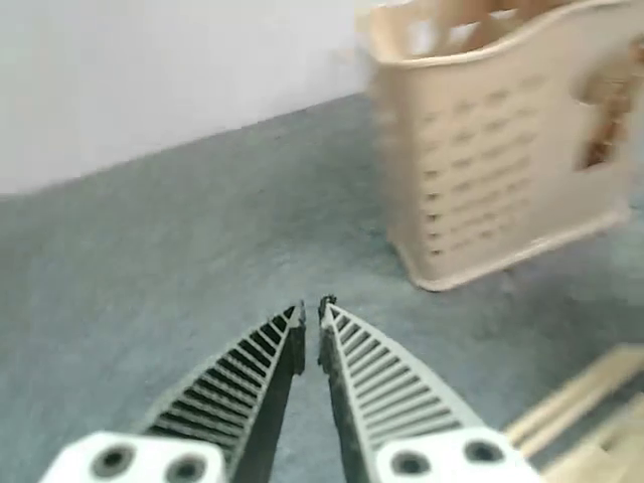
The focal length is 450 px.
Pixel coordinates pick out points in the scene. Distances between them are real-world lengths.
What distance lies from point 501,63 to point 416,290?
0.154 meters

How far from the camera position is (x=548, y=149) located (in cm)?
22.9

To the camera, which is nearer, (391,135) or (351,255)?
(391,135)

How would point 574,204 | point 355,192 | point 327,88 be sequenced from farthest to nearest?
point 327,88 > point 355,192 > point 574,204

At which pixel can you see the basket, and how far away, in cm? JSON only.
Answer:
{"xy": [493, 161], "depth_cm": 22.5}

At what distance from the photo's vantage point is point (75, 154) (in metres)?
0.510

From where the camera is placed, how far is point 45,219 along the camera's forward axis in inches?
18.96

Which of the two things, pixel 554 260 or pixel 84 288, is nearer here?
pixel 554 260

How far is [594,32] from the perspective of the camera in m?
0.185

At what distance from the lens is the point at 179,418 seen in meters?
0.086

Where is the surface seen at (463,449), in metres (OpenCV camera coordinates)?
(0.023, 0.034, 0.075)

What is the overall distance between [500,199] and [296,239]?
165 mm

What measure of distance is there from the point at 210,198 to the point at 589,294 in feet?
1.037

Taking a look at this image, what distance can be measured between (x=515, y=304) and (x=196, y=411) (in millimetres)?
232

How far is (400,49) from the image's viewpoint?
0.792 feet

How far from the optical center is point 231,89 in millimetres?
475

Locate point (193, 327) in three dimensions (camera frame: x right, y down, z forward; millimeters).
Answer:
(-93, 63, 330)

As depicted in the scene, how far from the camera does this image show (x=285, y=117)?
49.3 cm
